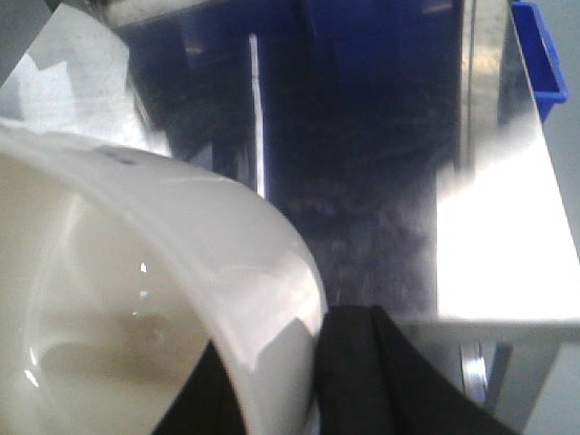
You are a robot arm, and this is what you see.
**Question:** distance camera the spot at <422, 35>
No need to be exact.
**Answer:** Roughly 0.66 m from the viewpoint.

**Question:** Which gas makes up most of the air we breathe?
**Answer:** Nitrogen

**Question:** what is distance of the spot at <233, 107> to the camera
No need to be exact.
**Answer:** Somewhere near 0.61 m.

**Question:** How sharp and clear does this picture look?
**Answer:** It looks rather soft and blurry, with bright reflections on the shiny metal.

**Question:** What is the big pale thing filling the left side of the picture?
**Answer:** A rounded, hollow white object

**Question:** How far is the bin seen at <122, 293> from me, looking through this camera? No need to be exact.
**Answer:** Roughly 0.17 m from the viewpoint.

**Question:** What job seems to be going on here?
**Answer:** A gripper seems to be holding or moving an object above a metal surface.

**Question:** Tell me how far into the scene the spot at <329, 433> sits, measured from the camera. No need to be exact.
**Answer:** About 0.08 m.

